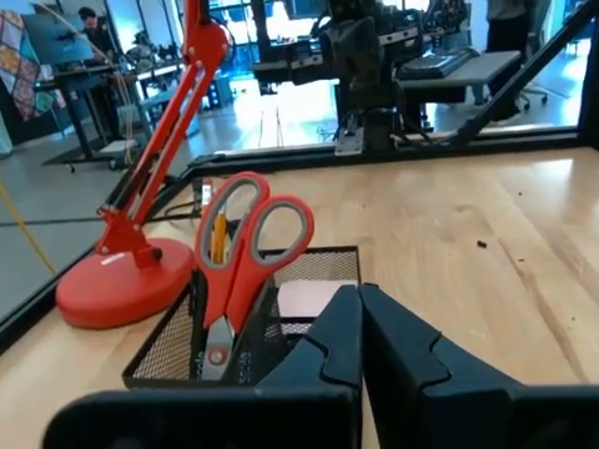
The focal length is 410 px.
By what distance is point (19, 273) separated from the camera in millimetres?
2388

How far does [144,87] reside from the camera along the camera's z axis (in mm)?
4663

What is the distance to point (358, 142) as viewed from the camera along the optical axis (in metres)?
0.79

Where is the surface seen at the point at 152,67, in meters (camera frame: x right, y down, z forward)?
(-1.669, -1.791, 4.686)

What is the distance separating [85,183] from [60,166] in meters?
0.98

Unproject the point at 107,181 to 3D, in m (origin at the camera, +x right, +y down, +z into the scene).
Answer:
(-1.747, -0.395, 3.764)

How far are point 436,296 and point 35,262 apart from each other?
273.3 centimetres

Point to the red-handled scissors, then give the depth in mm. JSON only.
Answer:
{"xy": [242, 255], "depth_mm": 258}

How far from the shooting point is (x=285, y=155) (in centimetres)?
80.9

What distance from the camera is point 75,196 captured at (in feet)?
11.53

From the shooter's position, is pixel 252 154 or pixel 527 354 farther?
pixel 252 154

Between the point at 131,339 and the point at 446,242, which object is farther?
the point at 446,242

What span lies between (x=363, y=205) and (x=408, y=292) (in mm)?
218

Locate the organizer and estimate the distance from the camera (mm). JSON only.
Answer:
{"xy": [170, 346], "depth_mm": 253}

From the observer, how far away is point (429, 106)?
3.540ft

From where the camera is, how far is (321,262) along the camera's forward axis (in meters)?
0.42

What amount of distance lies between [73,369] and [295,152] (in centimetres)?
56.5

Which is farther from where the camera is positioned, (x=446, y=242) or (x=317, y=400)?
(x=446, y=242)

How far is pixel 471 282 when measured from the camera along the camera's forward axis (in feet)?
1.25
